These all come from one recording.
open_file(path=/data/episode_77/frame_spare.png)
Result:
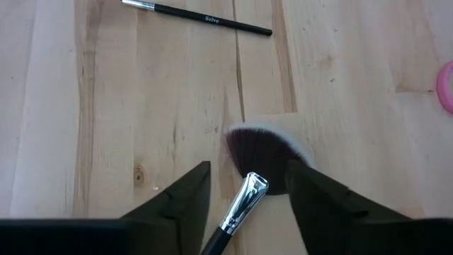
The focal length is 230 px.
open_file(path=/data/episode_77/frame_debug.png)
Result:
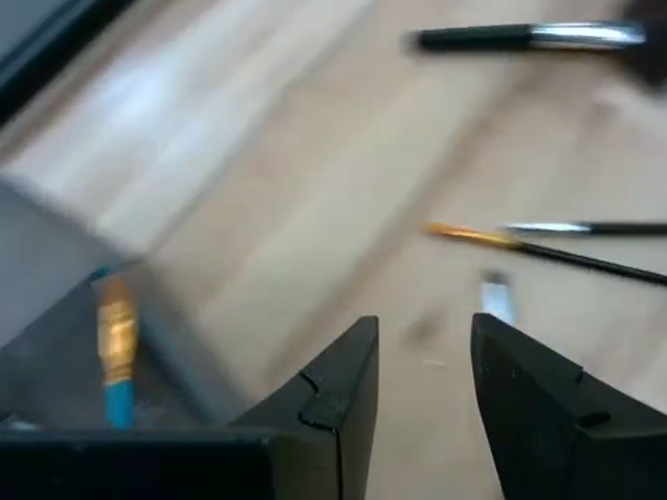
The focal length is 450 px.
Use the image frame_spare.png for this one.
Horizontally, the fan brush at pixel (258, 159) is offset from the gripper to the right.
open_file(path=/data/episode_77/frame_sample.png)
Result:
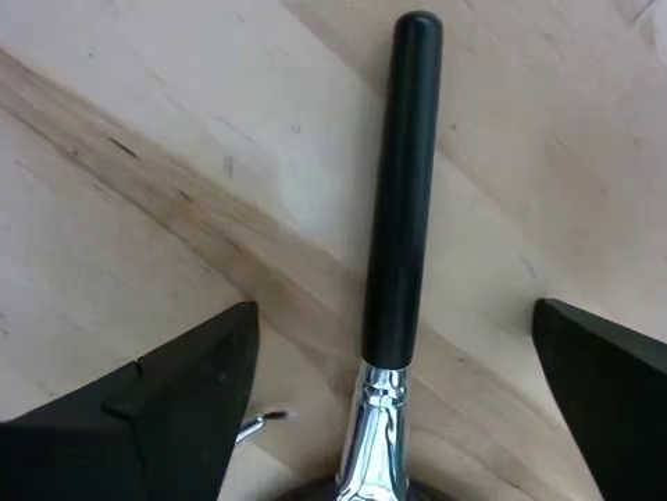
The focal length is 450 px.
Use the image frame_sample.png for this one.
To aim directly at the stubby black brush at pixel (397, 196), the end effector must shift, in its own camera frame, up.
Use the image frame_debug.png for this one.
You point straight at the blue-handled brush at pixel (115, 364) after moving 14 cm left and 7 cm down.
